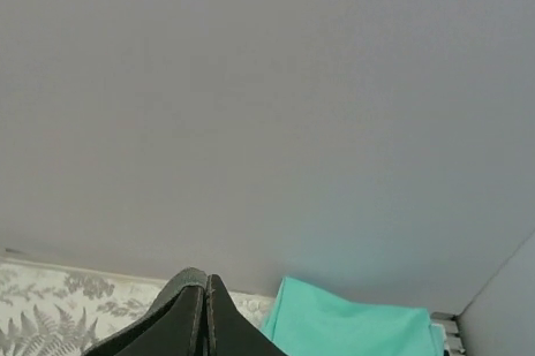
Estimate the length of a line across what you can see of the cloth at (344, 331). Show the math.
Actual size ≈ 23.2 cm
Edges: (270, 314), (443, 354)
Apparent size = √((443 - 270)² + (354 - 314)²) = 178 px
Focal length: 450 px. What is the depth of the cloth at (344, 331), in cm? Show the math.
Depth = focal length · actual size / apparent size = 450 · 23.2 / 178 = 58.7 cm
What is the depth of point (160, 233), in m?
0.670
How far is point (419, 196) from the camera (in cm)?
55.7
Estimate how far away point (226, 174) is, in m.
0.572
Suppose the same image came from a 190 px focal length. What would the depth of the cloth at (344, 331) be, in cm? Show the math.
Depth = focal length · actual size / apparent size = 190 · 23.2 / 178 = 24.8 cm
